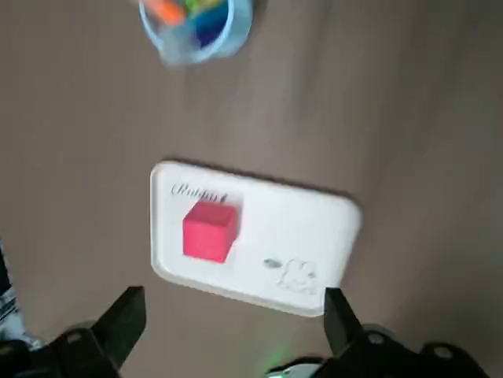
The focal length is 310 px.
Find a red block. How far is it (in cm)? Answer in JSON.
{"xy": [210, 224], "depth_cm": 41.2}
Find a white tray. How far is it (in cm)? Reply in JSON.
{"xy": [291, 250], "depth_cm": 46.6}
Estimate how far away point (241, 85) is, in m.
0.38
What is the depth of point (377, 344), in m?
0.09
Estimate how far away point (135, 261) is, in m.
0.53
